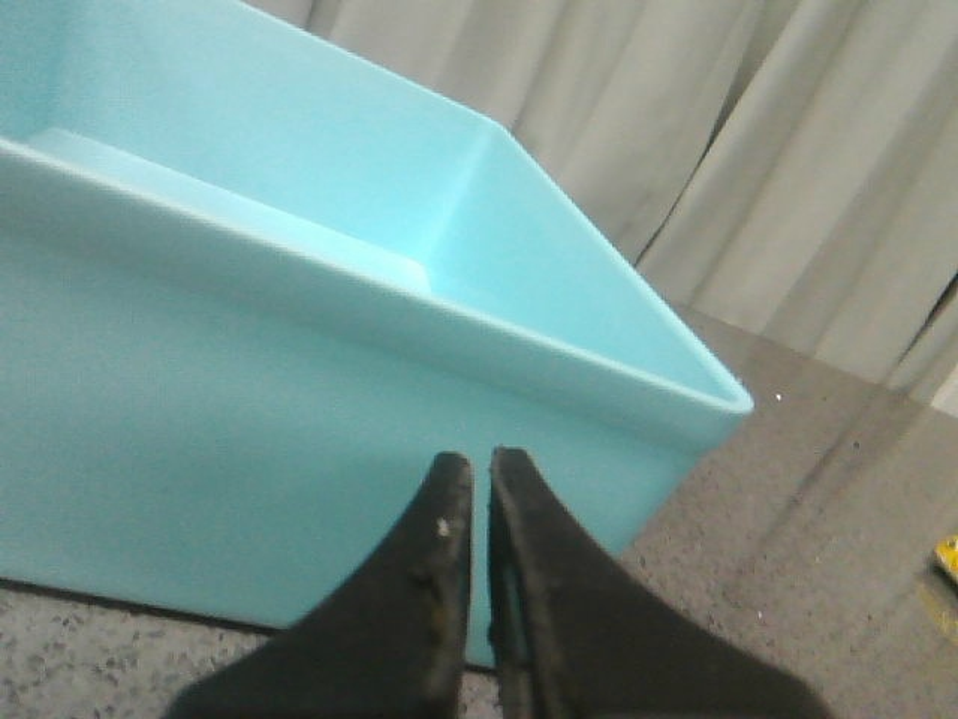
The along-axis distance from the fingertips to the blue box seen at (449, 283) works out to 30 cm.
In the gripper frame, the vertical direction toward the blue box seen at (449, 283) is down.
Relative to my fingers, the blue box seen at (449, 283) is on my left.
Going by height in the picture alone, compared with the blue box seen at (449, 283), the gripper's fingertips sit lower.
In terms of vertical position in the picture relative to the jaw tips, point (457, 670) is further down.
